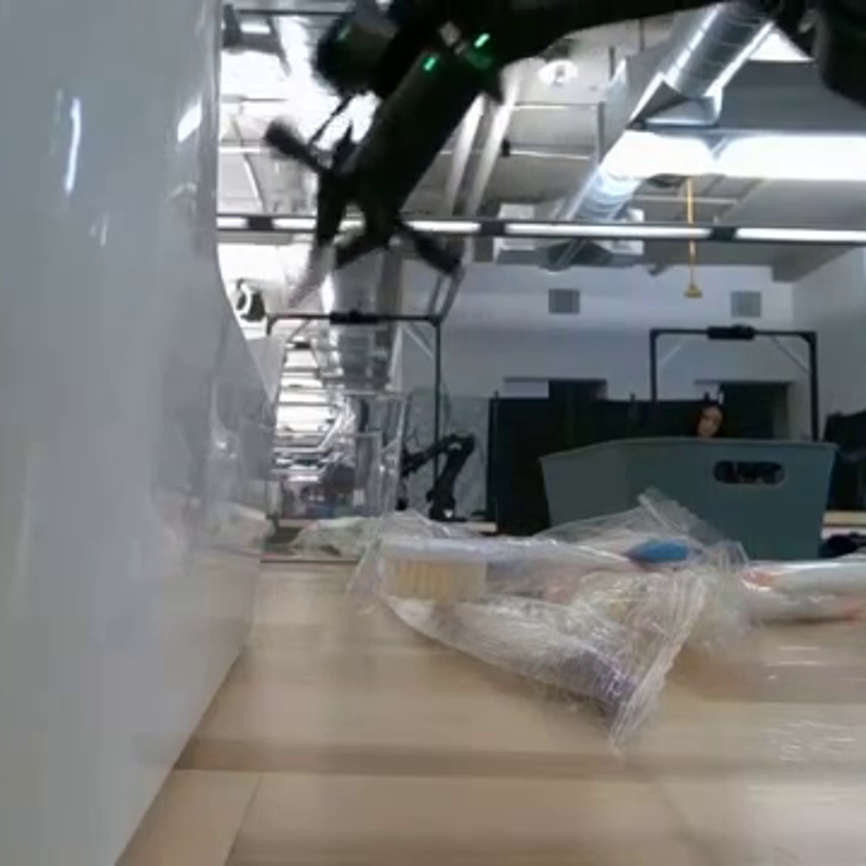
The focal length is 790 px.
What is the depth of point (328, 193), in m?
0.601
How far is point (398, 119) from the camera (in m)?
0.588
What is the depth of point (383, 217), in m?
0.620
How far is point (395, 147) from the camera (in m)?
0.591
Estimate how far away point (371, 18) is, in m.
0.623
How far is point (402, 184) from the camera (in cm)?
60.2
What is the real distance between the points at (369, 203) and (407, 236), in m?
0.045
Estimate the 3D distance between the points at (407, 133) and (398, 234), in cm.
7.7
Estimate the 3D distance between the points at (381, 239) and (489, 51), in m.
0.161
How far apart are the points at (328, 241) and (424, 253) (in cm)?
7.6
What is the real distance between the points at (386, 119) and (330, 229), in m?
0.090
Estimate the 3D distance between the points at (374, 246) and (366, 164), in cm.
6.1
